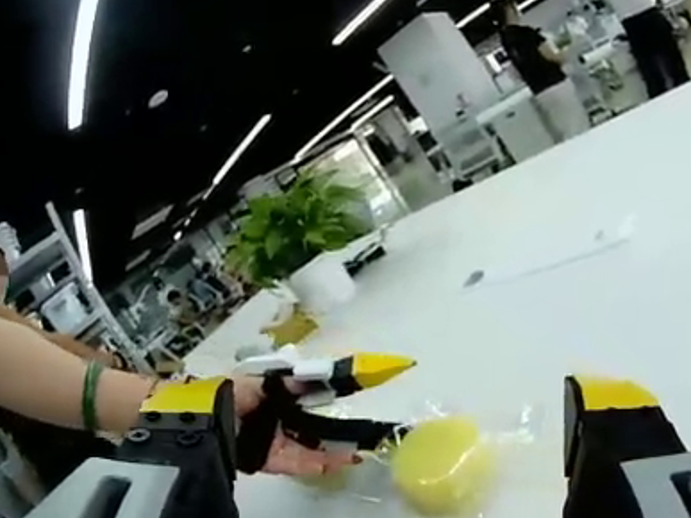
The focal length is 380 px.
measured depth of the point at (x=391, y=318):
651 mm
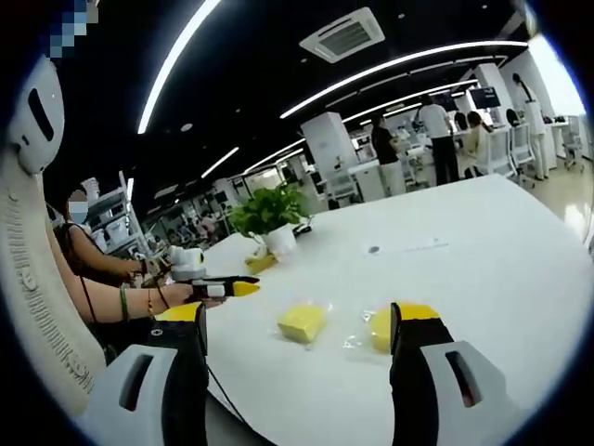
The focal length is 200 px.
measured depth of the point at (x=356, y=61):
2453 mm
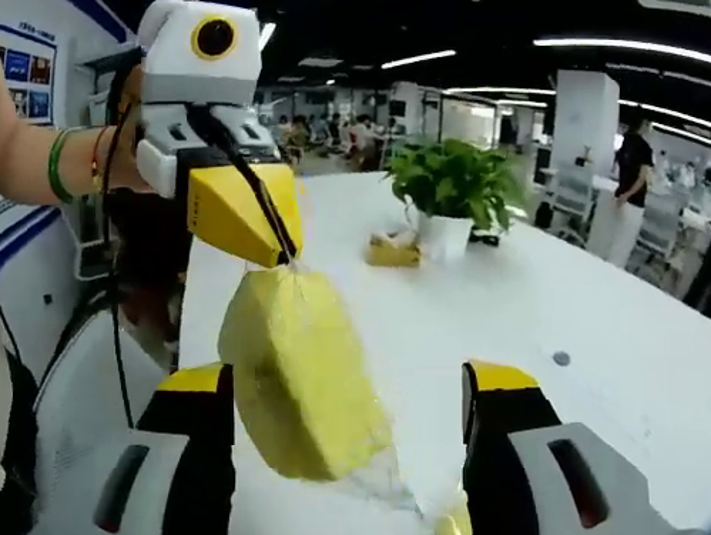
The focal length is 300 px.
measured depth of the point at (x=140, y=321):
1424 mm
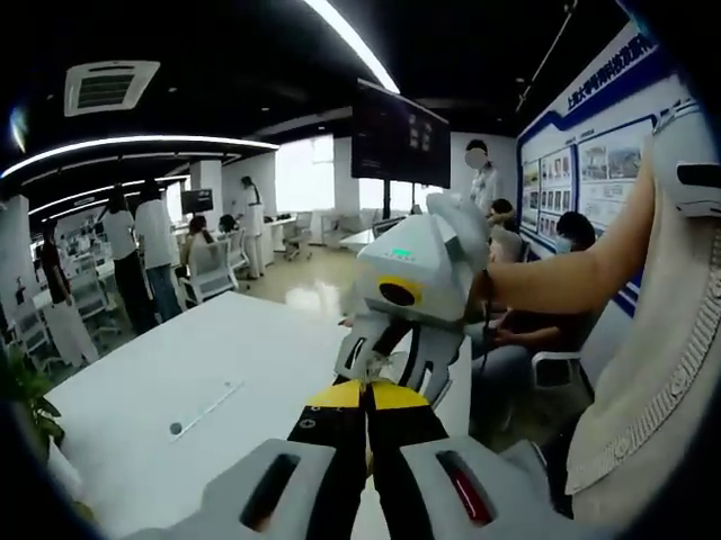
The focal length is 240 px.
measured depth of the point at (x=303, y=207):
5397 mm
